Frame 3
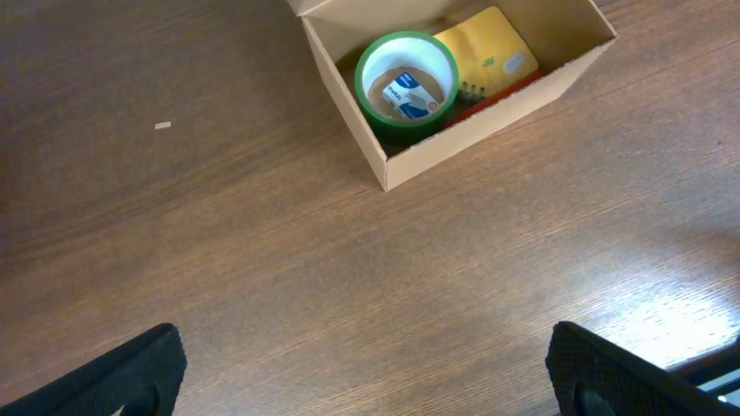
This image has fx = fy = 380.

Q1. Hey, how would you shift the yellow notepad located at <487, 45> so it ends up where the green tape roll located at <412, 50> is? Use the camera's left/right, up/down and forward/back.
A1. 74 mm to the left / 9 mm down / 10 mm back.

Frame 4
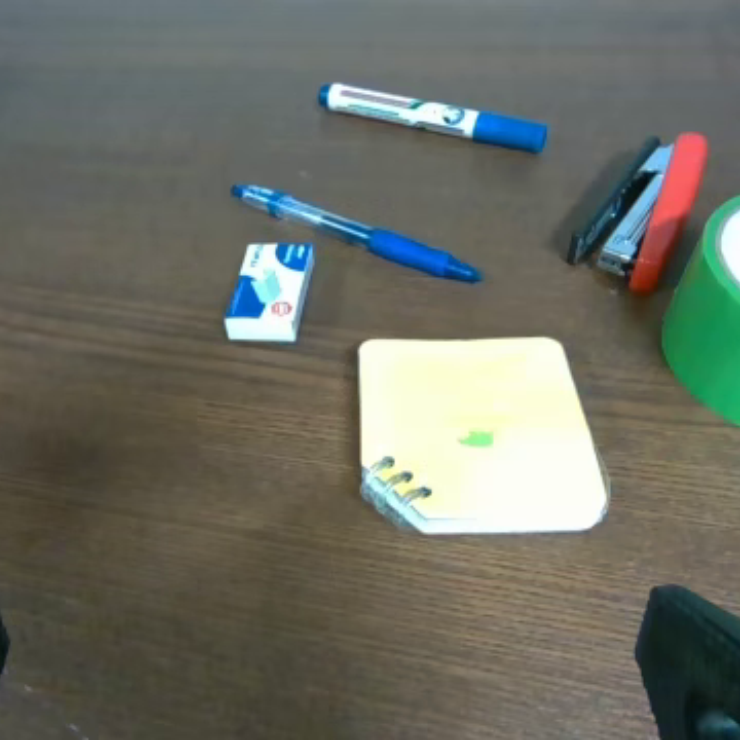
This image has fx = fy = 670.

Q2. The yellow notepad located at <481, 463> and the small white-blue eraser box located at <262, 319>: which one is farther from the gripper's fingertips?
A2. The small white-blue eraser box.

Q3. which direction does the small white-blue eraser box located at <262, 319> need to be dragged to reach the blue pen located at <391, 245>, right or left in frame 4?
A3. Right.

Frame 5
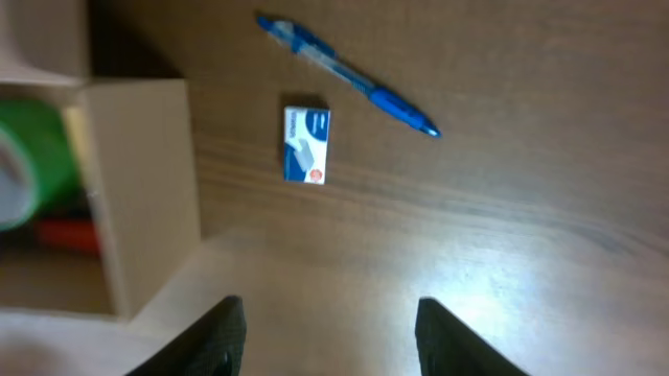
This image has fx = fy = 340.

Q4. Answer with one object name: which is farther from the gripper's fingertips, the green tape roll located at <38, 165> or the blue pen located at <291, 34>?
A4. The green tape roll.

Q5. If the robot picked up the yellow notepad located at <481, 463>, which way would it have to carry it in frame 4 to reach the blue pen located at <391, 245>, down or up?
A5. Up.

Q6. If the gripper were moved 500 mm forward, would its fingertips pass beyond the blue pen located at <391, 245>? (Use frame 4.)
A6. Yes.

